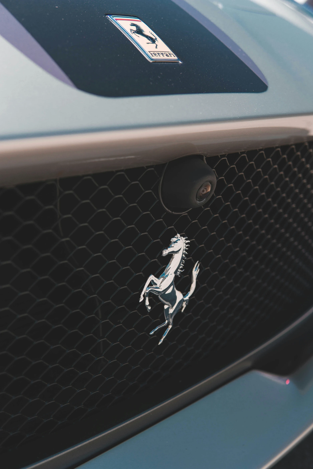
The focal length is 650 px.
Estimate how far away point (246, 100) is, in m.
0.504
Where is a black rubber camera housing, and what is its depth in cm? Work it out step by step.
Pixel: (187, 184)
Edge pixels: (164, 205), (207, 164)
Span in the image = √((207 - 164)² + (205 - 164)²) = 59 px
Real span ≈ 4.4 cm
Depth = focal length · real span / span in the image = 650 · 4.4 / 59 = 48.5 cm
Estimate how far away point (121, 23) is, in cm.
48.7
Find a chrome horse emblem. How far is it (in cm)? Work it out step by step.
Pixel: (168, 283)
Edge pixels: (159, 344), (181, 236)
Span in the image = √((181 - 159)² + (344 - 236)²) = 110 px
Real span ≈ 8.7 cm
Depth = focal length · real span / span in the image = 650 · 8.7 / 110 = 51.4 cm
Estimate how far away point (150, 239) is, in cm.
49.5
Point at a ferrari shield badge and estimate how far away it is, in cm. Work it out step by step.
Pixel: (144, 39)
Edge pixels: (108, 14), (179, 61)
Span in the image = √((179 - 108)² + (61 - 14)²) = 85 px
Real span ≈ 6.4 cm
Depth = focal length · real span / span in the image = 650 · 6.4 / 85 = 48.9 cm
